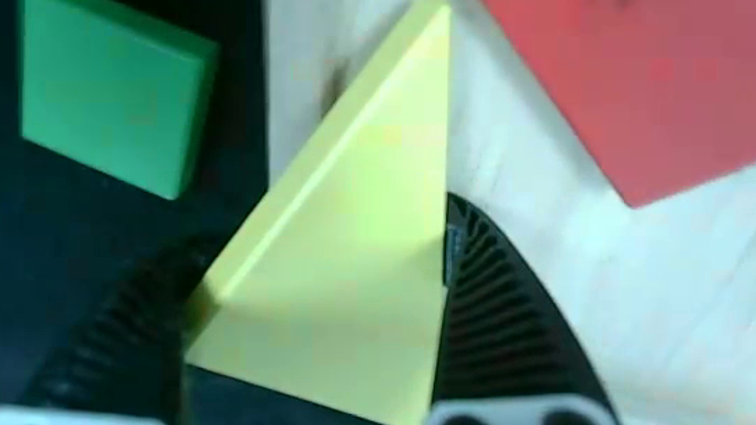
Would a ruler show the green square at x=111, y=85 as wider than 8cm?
Nope
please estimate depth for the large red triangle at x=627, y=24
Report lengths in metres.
0.090m
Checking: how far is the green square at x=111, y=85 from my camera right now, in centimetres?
11.7cm
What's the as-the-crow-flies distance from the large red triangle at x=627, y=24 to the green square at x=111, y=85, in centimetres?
8.7cm
